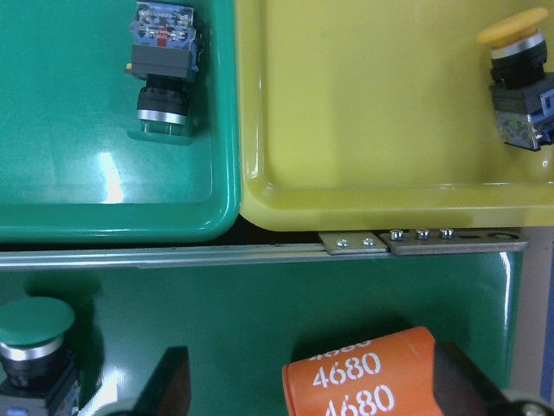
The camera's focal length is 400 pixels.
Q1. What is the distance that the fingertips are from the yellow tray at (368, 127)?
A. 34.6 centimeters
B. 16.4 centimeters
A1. B

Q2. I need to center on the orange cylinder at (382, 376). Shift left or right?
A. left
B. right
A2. B

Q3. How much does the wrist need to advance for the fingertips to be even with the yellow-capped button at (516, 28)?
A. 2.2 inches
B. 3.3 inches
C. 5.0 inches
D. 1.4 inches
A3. B

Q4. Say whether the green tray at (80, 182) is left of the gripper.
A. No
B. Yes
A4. B

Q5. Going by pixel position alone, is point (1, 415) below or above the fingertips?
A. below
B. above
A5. A

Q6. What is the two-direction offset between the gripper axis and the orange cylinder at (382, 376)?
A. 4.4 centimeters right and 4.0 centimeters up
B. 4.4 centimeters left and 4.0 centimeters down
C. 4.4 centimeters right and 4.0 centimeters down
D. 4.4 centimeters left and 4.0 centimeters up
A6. C

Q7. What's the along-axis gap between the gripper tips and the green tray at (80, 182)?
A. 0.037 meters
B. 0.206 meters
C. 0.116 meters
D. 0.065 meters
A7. C

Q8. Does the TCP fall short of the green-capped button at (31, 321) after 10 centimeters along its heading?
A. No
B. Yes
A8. A

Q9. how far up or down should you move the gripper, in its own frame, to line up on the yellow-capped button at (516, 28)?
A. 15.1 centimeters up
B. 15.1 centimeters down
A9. A

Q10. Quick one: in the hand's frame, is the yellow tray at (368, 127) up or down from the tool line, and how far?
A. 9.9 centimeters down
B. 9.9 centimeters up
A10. B

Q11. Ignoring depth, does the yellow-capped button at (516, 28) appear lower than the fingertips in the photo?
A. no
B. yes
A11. A

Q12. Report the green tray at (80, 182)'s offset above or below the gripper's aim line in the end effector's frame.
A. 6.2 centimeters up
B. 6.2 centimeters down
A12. A

